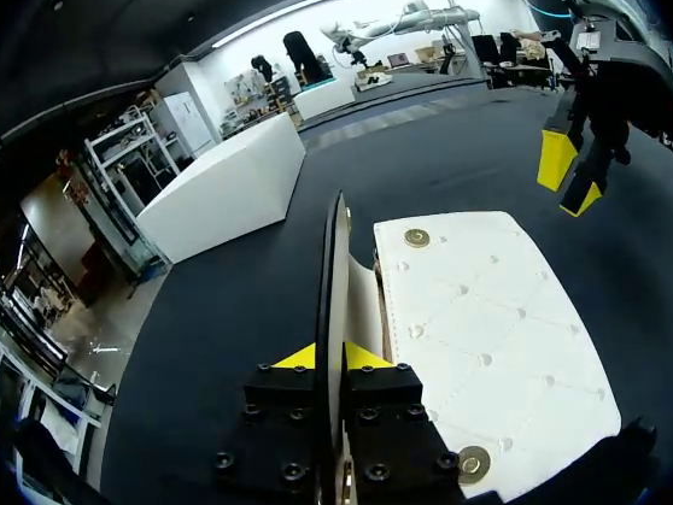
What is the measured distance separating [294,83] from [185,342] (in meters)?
5.40

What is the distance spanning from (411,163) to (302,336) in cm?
36.7

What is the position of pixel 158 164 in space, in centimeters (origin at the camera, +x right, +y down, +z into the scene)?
(-276.0, -137.8, 309.9)

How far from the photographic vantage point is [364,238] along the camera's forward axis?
0.33 meters

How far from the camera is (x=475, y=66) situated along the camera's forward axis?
1.37 metres

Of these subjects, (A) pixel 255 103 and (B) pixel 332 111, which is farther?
(A) pixel 255 103

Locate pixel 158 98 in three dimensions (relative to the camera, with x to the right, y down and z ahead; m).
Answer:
(-3.527, -3.093, 3.458)

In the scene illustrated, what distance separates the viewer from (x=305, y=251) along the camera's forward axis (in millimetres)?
357

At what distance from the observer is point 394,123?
690mm

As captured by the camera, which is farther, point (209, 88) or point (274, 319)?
point (209, 88)

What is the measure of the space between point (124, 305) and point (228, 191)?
3382mm

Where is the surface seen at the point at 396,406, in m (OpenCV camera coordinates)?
(0.019, 0.050, 0.070)

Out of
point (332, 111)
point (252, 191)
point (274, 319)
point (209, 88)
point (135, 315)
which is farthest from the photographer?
point (209, 88)

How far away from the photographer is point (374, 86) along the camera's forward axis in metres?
1.61

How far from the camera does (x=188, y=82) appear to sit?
3768 millimetres

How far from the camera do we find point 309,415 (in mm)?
69

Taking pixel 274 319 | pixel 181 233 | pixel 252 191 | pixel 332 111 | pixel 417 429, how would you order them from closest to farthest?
pixel 417 429 < pixel 274 319 < pixel 252 191 < pixel 181 233 < pixel 332 111

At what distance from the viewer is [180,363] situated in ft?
0.89

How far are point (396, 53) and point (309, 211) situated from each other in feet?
15.56

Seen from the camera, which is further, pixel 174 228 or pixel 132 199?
pixel 132 199

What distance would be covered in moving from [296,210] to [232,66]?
18.772ft

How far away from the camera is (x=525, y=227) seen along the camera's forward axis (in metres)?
0.24

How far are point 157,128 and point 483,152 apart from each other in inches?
192.39
